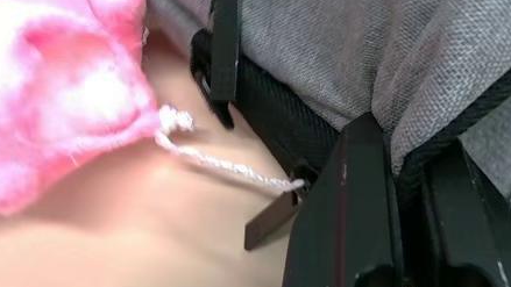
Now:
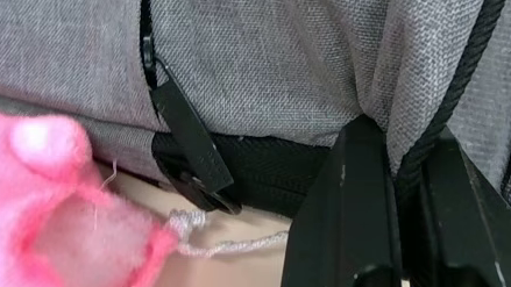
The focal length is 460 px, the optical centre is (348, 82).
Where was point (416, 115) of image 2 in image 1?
moved
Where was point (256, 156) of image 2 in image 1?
moved
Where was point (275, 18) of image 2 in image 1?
moved
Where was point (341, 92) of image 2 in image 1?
moved
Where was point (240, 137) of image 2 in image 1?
moved
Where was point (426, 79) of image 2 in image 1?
moved
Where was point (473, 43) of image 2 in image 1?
moved
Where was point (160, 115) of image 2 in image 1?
moved
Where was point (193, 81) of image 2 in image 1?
moved
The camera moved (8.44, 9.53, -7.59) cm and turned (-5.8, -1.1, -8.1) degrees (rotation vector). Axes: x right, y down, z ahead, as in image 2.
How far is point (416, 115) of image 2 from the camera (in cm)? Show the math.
Same point in image 1: it moved, so can't triangulate
Estimated depth ≈ 7.0 cm
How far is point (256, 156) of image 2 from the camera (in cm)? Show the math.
Same point in image 1: it moved, so can't triangulate
Estimated depth ≈ 10.7 cm
